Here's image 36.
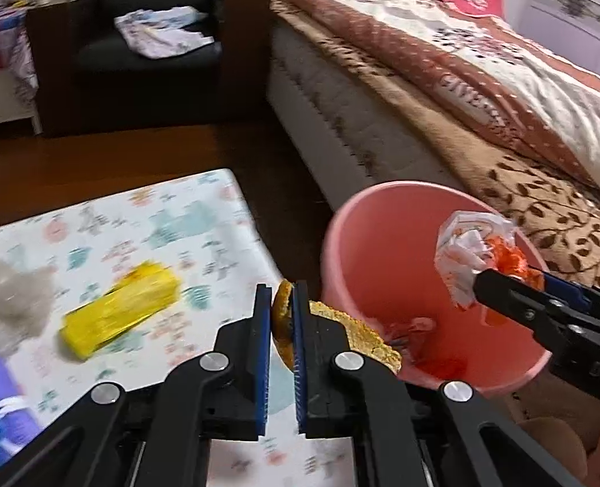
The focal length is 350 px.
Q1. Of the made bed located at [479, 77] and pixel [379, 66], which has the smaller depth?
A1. the made bed located at [479, 77]

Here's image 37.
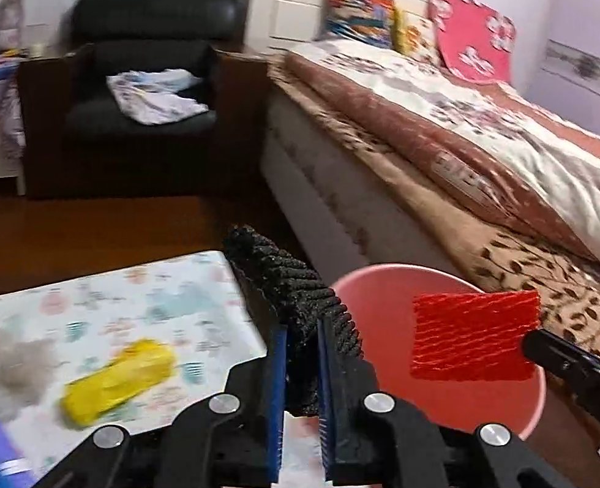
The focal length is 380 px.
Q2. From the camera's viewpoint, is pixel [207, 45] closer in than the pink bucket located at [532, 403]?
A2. no

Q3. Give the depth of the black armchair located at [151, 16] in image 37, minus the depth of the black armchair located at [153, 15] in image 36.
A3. 0.275m

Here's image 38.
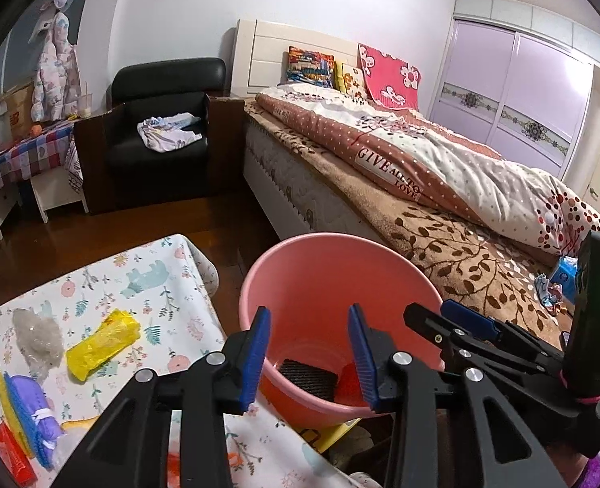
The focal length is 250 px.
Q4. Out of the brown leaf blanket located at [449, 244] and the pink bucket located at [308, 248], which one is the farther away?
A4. the brown leaf blanket

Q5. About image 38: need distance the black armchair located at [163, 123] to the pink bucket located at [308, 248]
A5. 1.258m

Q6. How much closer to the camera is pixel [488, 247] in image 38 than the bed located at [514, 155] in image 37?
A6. 0.169m

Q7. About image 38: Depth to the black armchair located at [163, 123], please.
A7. 1.076m

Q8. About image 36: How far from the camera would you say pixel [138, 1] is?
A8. 1.136m

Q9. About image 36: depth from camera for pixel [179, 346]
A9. 0.226m

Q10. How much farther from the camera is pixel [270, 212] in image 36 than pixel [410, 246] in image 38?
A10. 0.645m

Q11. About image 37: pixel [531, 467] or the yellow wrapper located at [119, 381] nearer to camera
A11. pixel [531, 467]

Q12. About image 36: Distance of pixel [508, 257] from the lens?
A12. 0.176m

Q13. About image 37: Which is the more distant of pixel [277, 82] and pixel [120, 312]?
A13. pixel [277, 82]

